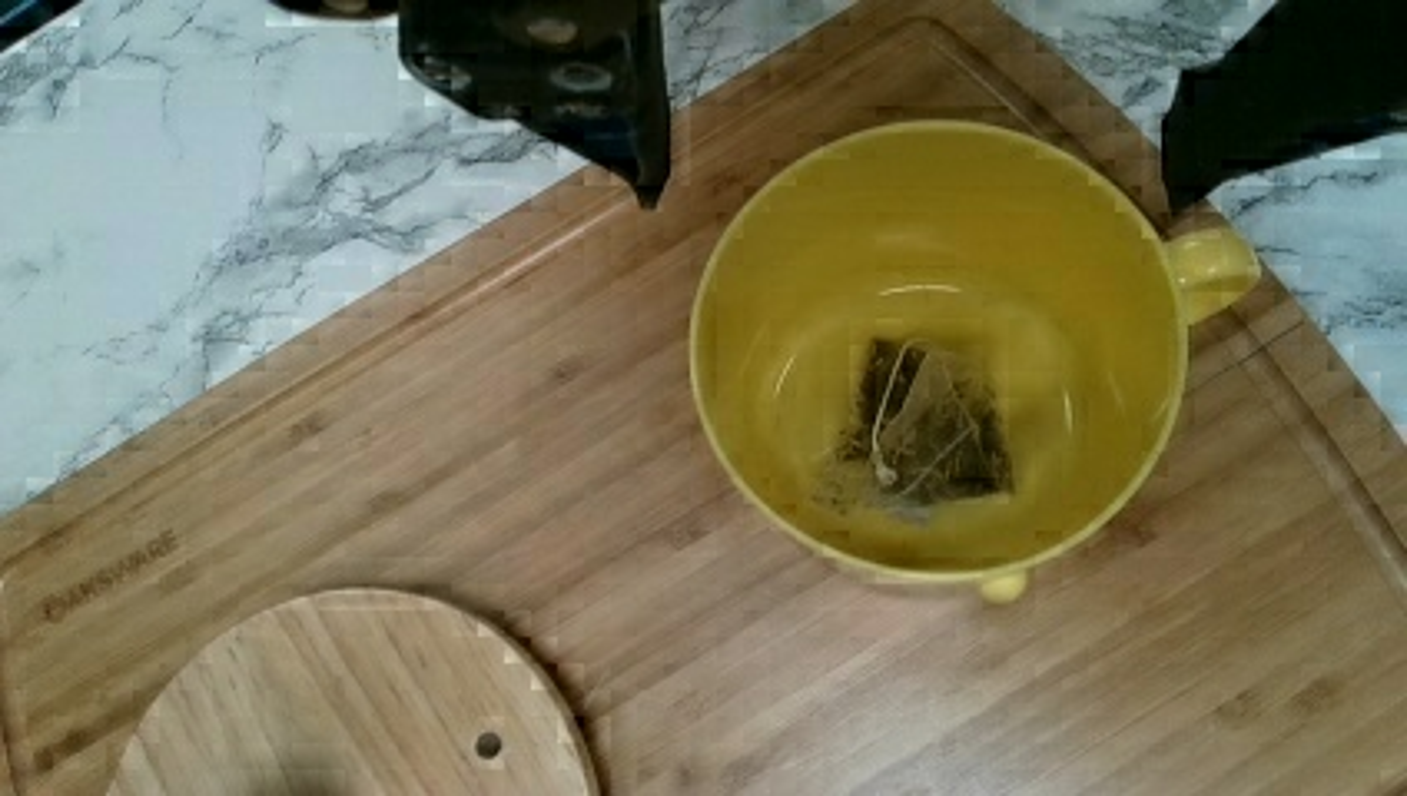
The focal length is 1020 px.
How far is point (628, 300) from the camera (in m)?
0.331
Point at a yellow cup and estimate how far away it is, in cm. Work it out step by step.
Location: (940, 233)
Edges: (827, 552), (1049, 148)
Span in the image = sqrt((1049 - 827)^2 + (552 - 148)^2) = 461 px
Real span ≈ 11.9 cm
Depth = focal length * real span / span in the image = 1020 * 11.9 / 461 = 26.3 cm
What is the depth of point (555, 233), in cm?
34.4
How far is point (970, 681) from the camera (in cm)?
28.0
